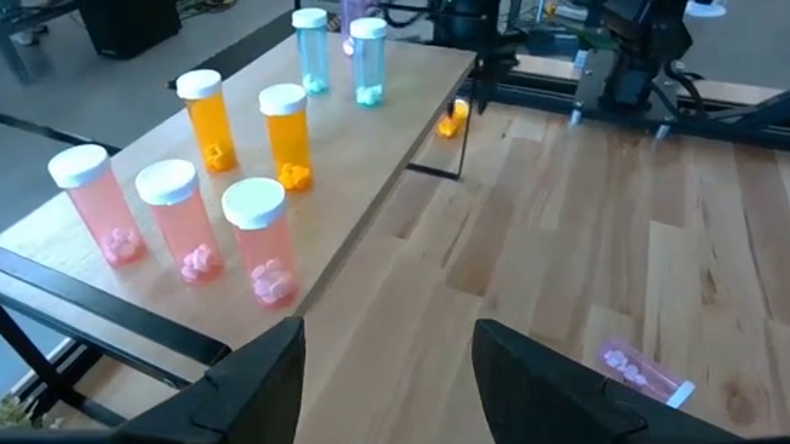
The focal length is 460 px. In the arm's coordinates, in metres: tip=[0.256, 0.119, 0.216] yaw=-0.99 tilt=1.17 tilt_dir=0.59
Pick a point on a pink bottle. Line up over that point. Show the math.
Pink bottle: pixel (82, 164)
Where the gripper would land: below the image
Error right in the image ≈ -0.140 m
Error up in the image ≈ 0.123 m
Image right, in the arm's axes = (cos(yaw), sin(yaw)) = (cos(-0.99), sin(-0.99)) = (0.549, -0.836)
Image up, in the arm's axes = (-sin(yaw), cos(yaw)) = (0.836, 0.549)
Move = error right * image right + error up * image up = -0.140 * (0.549, -0.836) + 0.123 * (0.836, 0.549) = (0.026, 0.185) m
Target = tip + move = (0.256, 0.119) + (0.026, 0.185) = (0.282, 0.304) m
Length of the move = sqrt(0.026^2 + 0.185^2) = 0.187 m
Already lined up (within 0.02 m)? 0.187 >= 0.02, so no
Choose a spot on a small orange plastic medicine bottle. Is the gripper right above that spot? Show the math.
Small orange plastic medicine bottle: pixel (199, 84)
Where the gripper would land: below the image
Error right in the image ≈ -0.104 m
Error up in the image ≈ 0.207 m
Image right, in the arm's axes = (cos(yaw), sin(yaw)) = (cos(-0.99), sin(-0.99)) = (0.549, -0.836)
Image up, in the arm's axes = (-sin(yaw), cos(yaw)) = (0.836, 0.549)
Move = error right * image right + error up * image up = -0.104 * (0.549, -0.836) + 0.207 * (0.836, 0.549) = (0.116, 0.201) m
Target = tip + move = (0.256, 0.119) + (0.116, 0.201) = (0.372, 0.320) m
Length of the move = sqrt(0.116^2 + 0.201^2) = 0.232 m
Lined up (within 0.02 m)? 0.232 >= 0.02, so no
